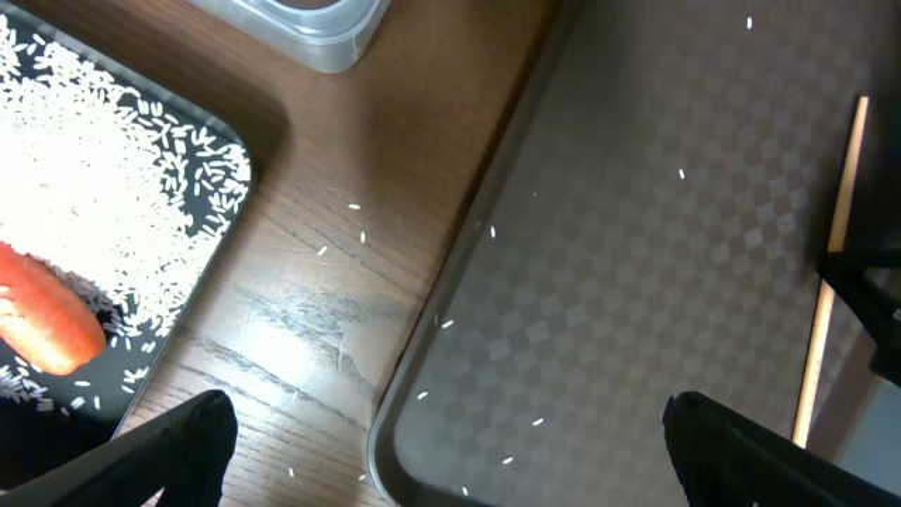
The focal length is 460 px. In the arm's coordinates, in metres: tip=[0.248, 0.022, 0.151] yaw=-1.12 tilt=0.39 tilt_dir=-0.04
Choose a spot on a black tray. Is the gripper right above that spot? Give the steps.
Black tray: at (48, 437)
Going straight down, the gripper lands at: (396, 283)
Offset right in the image ≈ -0.174 m
Offset up in the image ≈ -0.075 m
Image right, in the arm's axes = (cos(yaw), sin(yaw)) = (cos(-1.12), sin(-1.12)) = (0.436, -0.900)
Image up, in the arm's axes = (-sin(yaw), cos(yaw)) = (0.900, 0.436)
Move = offset right * image right + offset up * image up = -0.174 * (0.436, -0.900) + (-0.075) * (0.900, 0.436) = (-0.143, 0.124) m
New position = tip + move = (0.248, 0.022) + (-0.143, 0.124) = (0.105, 0.146) m
Length of the move = sqrt((-0.143)^2 + 0.124^2) = 0.189 m
Lined up (within 0.02 m)? 0.189 >= 0.02, so no
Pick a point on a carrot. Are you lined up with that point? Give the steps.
Carrot: at (51, 331)
Going straight down, the gripper lands at: (396, 283)
Offset right in the image ≈ -0.158 m
Offset up in the image ≈ -0.016 m
Image right, in the arm's axes = (cos(yaw), sin(yaw)) = (cos(-1.12), sin(-1.12)) = (0.436, -0.900)
Image up, in the arm's axes = (-sin(yaw), cos(yaw)) = (0.900, 0.436)
Move = offset right * image right + offset up * image up = -0.158 * (0.436, -0.900) + (-0.016) * (0.900, 0.436) = (-0.083, 0.135) m
New position = tip + move = (0.248, 0.022) + (-0.083, 0.135) = (0.165, 0.157) m
Length of the move = sqrt((-0.083)^2 + 0.135^2) = 0.158 m
Lined up (within 0.02 m)? 0.158 >= 0.02, so no
